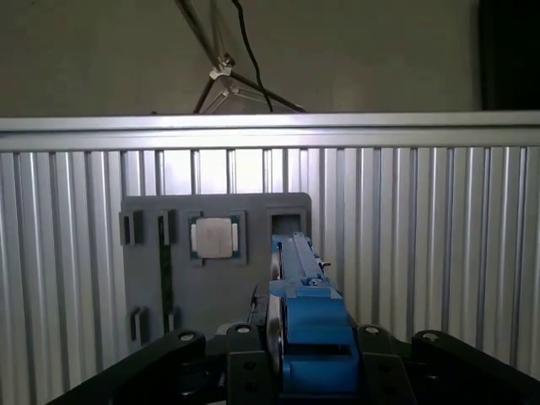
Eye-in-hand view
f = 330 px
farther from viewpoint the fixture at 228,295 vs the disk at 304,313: fixture
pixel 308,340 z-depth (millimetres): 99
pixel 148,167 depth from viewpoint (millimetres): 363
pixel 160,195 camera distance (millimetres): 367
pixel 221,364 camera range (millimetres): 96
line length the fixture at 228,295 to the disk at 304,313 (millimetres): 275
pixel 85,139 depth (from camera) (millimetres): 360
